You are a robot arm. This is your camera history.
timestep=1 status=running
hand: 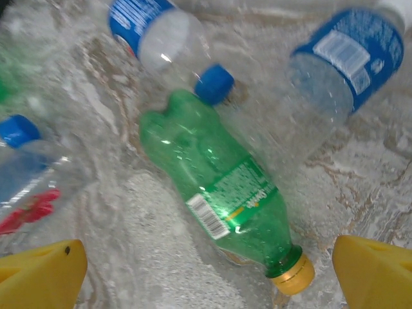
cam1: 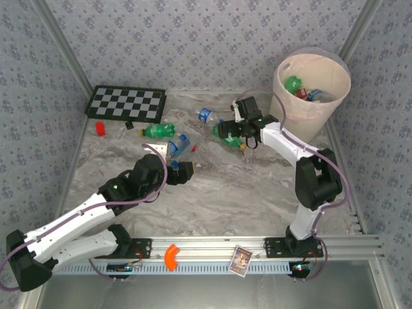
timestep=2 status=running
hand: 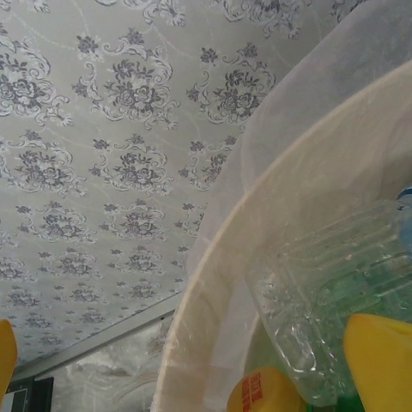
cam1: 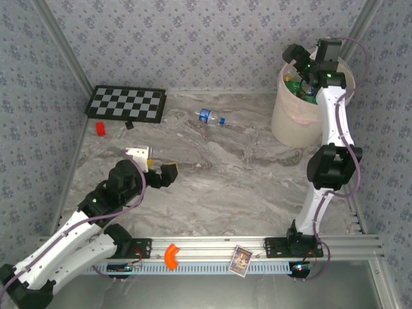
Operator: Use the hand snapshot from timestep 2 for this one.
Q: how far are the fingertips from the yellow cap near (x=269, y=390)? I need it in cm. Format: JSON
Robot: {"result_cm": 6.9}
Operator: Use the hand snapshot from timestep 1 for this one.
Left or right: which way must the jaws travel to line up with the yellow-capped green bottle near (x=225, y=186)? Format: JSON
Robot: {"result": "right"}
